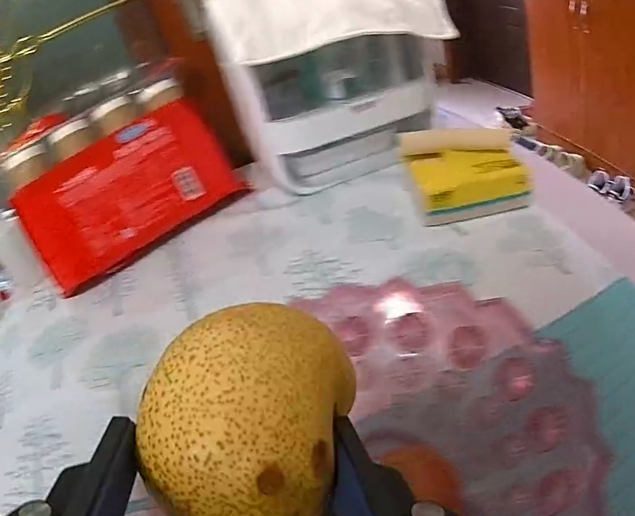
what is distance of the pink patterned tray at (483,391) to the camera
Options: 13.3 cm | 41.9 cm | 19.5 cm | 28.6 cm
28.6 cm
what is distance of the speckled yellow pear at (239,428) to the camera
Options: 5.6 cm | 3.5 cm | 9.2 cm | 2.1 cm
9.2 cm
what is distance of pixel (17,265) to the camera
Options: 55.8 cm | 78.2 cm
55.8 cm
what is distance of pixel (163,498) to the camera
Options: 18.7 cm | 2.2 cm | 4.4 cm | 9.1 cm
9.1 cm
what is distance of pixel (73,11) to the camera
Options: 54.1 cm | 14.4 cm | 27.9 cm
54.1 cm
what is distance of pixel (76,455) to the camera
Options: 67.2 cm | 32.7 cm
32.7 cm
What distance separates pixel (228,375) from the camera?
Options: 21.5 cm | 9.8 cm
9.8 cm
how far away is pixel (315,282) from the camera in this shot
Options: 45.7 cm | 80.0 cm
45.7 cm
